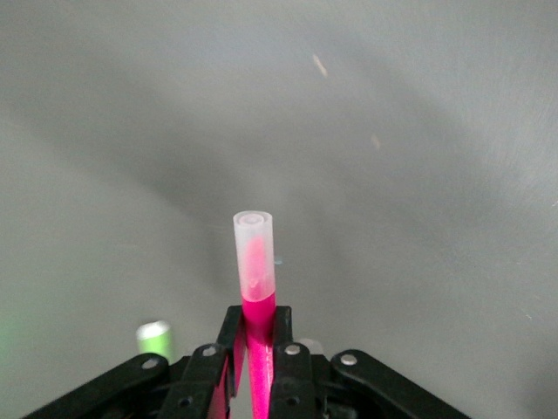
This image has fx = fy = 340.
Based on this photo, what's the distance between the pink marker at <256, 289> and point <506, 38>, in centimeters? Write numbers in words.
seventeen centimetres

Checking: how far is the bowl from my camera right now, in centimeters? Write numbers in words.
not in view

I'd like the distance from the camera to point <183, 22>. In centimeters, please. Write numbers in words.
eighteen centimetres

